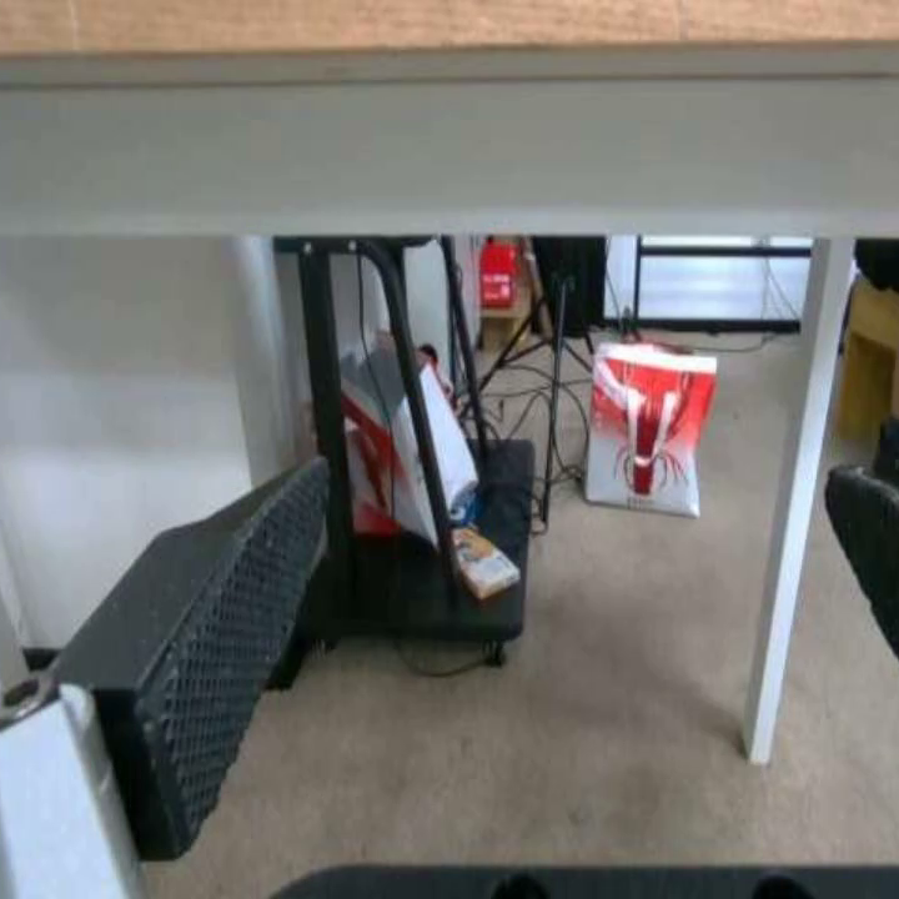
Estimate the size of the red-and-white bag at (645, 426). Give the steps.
Real size ~ 25.9 cm
Edges: (590, 420), (699, 433)
Size in pixels = sqrt((699 - 590)**2 + (433 - 420)**2) = 110 px
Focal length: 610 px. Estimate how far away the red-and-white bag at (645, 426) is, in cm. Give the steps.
Distance from the camera = focal length * real size / size in pixels = 610 * 25.9 / 110 = 143.6 cm
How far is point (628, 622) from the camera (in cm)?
118.5
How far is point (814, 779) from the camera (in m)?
0.88
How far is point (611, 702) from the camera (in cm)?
102.5
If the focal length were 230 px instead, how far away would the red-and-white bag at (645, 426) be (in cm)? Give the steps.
Distance from the camera = focal length * real size / size in pixels = 230 * 25.9 / 110 = 54.2 cm
